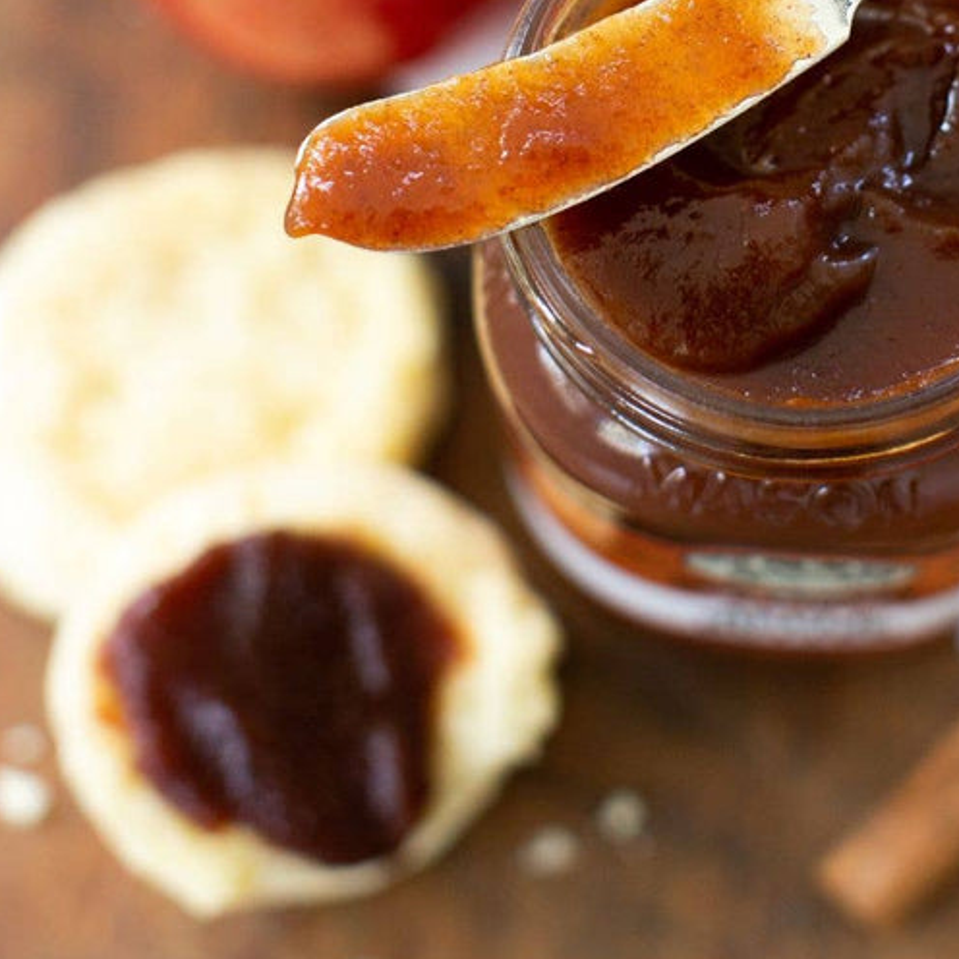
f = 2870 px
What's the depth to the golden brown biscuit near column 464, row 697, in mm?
About 397 millimetres.
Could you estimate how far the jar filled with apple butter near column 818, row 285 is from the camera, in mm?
About 316 millimetres.
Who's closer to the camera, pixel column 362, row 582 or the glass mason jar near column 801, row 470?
The glass mason jar near column 801, row 470.
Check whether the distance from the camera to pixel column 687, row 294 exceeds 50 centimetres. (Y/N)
N.
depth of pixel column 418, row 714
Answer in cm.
About 39.4 centimetres.
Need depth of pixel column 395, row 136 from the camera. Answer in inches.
About 11.8 inches.
